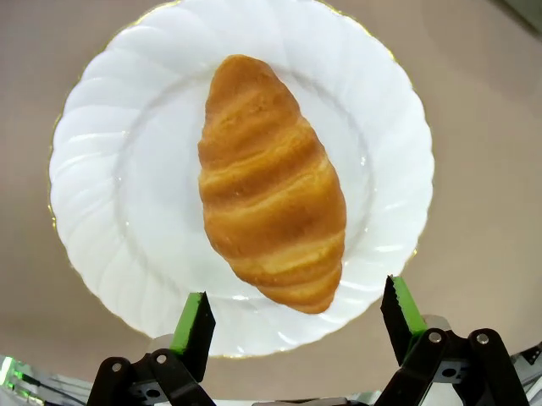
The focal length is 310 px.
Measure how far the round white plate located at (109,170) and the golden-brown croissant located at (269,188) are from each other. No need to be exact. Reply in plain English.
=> The straight-line distance between the round white plate and the golden-brown croissant is 9 cm.
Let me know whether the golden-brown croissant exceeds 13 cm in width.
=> no
